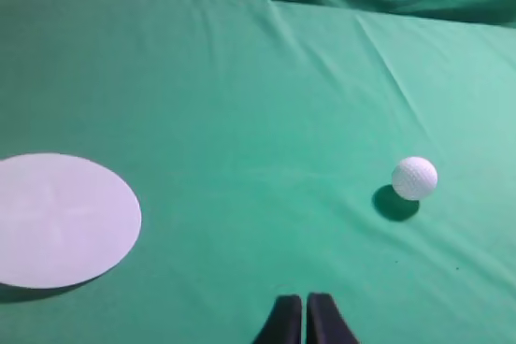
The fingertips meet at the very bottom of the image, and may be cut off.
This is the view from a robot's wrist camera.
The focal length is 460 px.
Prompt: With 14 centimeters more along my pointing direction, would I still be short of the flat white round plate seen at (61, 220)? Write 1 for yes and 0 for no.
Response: 1

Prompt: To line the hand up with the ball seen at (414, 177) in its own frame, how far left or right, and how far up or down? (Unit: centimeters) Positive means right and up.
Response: 9.6, -4.5

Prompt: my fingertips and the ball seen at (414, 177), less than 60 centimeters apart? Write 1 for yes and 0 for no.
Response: 1

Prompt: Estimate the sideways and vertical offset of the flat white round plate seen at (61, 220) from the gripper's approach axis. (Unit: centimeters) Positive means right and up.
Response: -16.9, -5.0

